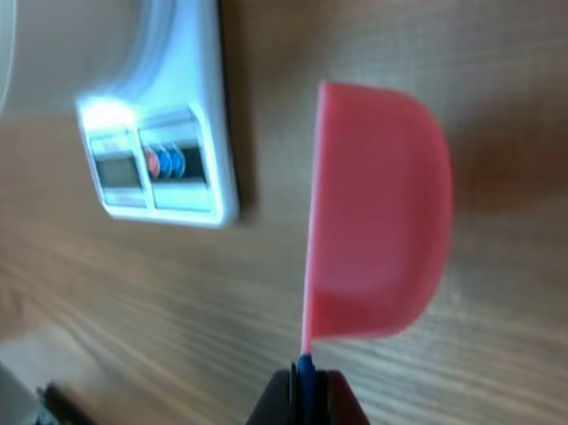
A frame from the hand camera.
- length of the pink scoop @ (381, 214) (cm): 6.1
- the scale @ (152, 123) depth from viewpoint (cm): 25.0
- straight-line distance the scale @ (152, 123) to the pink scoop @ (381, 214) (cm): 19.8
